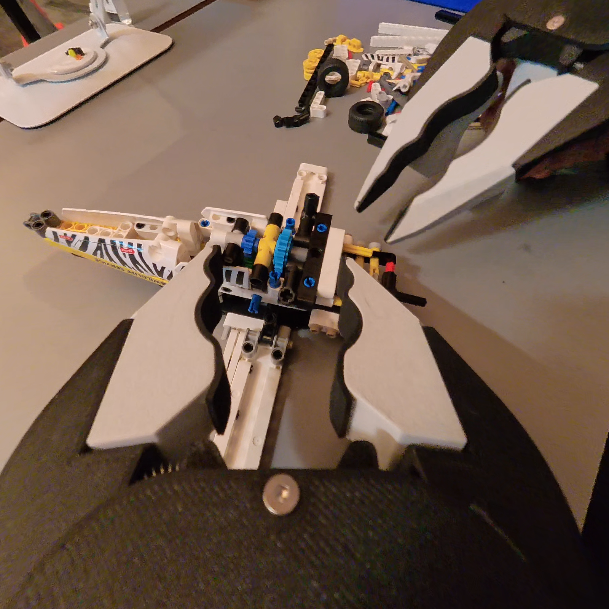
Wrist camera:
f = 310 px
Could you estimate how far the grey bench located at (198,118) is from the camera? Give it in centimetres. 29.6 cm
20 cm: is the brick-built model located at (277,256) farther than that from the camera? no
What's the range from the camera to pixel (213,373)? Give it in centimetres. 7.6 cm
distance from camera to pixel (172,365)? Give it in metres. 0.077 m
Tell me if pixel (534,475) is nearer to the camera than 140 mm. yes
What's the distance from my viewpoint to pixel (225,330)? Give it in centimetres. 18.2 cm
